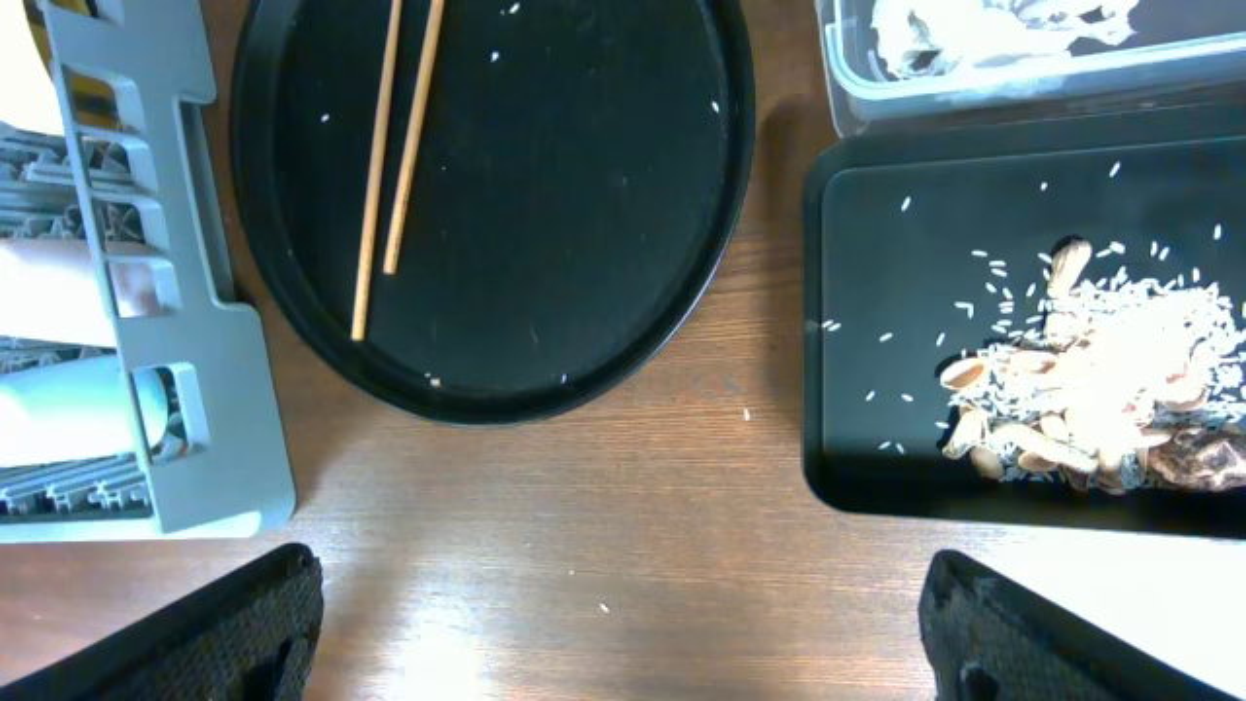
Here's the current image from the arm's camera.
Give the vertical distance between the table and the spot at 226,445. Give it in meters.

Its height is 0.048m.

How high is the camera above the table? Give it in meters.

The camera is at 0.373m.

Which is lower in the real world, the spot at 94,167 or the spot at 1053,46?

The spot at 1053,46 is lower.

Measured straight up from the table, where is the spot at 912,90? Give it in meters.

Its height is 0.034m.

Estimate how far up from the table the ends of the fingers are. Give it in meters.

I'd estimate 0.287m.

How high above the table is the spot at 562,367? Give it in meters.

It's 0.000m up.

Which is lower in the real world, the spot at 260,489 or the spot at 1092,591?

The spot at 1092,591 is lower.

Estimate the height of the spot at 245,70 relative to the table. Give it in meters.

It's 0.018m up.

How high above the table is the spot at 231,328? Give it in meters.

It's 0.027m up.

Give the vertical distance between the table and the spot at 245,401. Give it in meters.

It's 0.026m up.

